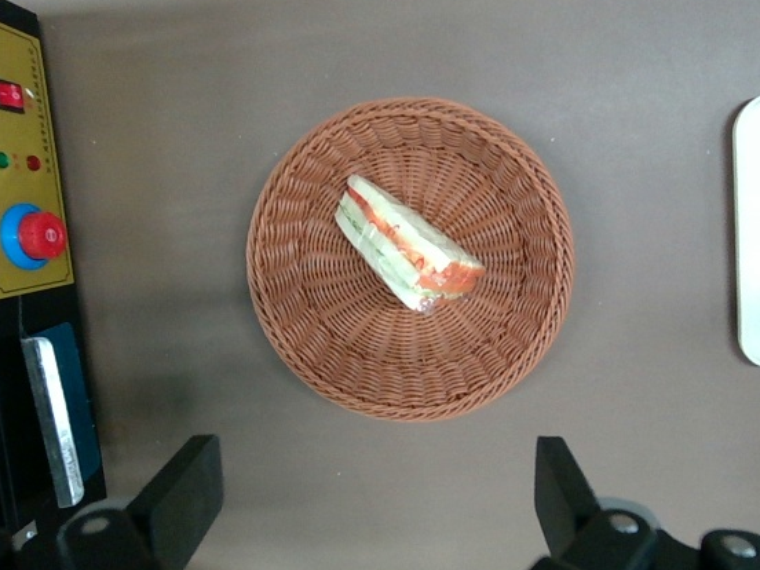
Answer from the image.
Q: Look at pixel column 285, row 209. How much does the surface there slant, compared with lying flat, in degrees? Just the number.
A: 60
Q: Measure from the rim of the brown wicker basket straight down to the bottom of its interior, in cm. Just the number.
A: 4
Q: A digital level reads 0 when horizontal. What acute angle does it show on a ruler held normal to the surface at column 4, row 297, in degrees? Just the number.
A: 3
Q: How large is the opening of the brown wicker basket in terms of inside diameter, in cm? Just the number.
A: 27
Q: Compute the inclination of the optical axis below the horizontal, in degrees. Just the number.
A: 78
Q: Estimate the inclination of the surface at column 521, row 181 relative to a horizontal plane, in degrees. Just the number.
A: 62
